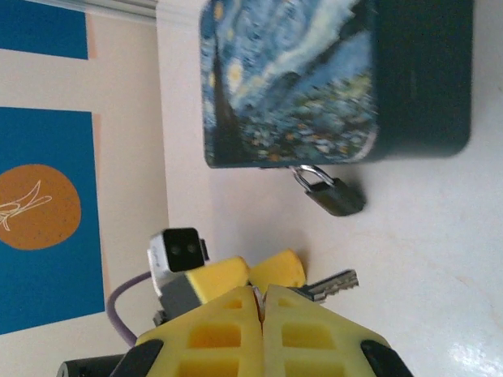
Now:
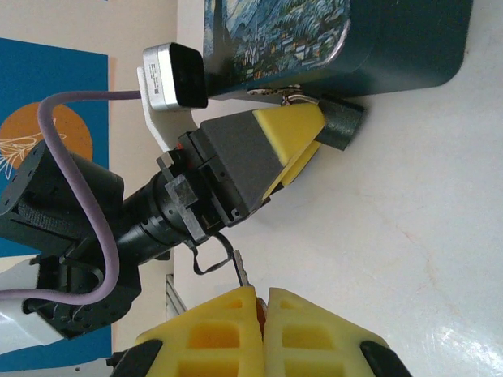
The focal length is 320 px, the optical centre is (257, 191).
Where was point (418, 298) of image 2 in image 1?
[487, 349]
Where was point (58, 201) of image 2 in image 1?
moved
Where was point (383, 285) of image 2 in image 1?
[439, 336]
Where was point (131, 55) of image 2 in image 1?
[114, 110]
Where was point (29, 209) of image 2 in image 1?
moved
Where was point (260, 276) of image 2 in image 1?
hidden
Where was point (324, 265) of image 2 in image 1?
[363, 315]
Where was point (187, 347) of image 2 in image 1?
on the gripper
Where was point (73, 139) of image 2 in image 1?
[60, 200]
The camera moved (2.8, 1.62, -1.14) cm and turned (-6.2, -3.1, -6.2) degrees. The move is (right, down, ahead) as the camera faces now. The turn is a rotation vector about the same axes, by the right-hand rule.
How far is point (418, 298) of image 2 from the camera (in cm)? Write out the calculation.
Same point in image 1: (487, 349)
Lens distortion: small
Corrected for the turn = (487, 349) rotated by (6.2, 3.1, 6.2) degrees = (485, 337)
Parallax in x = 485 - 418 = 67 px
Pixels from centre = 485 - 257 = 228 px
Depth = (focal length * move right - pixels from centre * move ahead) / parallax = (320 * 2.8 - 228 * (-1.14)) / 67 = (896 - (-259.92)) / 67 = 1155.92 / 67 = 17.3 cm
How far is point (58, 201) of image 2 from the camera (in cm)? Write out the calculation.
Same point in image 1: it moved, so can't triangulate
Depth by eye: about 20.2 cm
